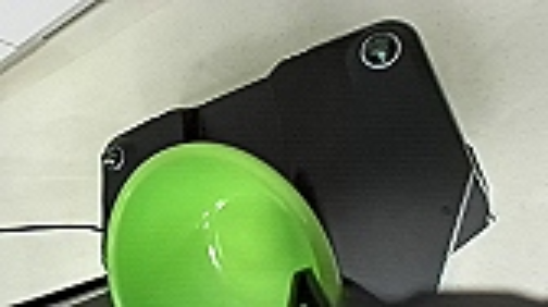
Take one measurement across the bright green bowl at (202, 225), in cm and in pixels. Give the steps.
Actual size ~ 10.8 cm
Edge pixels: (109, 225), (318, 225)
Size in pixels = 318 - 109 = 209 px
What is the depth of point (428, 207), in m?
0.36
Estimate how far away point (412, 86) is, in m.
0.40
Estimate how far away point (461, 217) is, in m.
0.34
